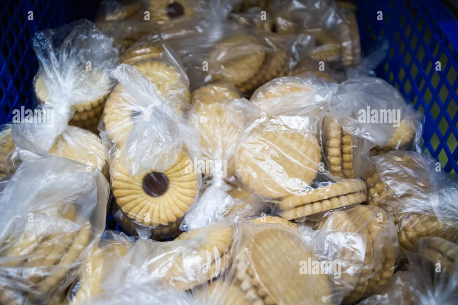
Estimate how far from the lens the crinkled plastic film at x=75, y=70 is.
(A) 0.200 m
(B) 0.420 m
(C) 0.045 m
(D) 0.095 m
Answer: (B) 0.420 m
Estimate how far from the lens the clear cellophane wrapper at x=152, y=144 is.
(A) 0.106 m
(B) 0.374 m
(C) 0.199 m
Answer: (B) 0.374 m
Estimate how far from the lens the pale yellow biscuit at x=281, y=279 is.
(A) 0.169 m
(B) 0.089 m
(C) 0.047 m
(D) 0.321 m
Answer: (D) 0.321 m
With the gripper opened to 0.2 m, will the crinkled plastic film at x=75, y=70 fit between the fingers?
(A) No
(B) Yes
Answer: (B) Yes
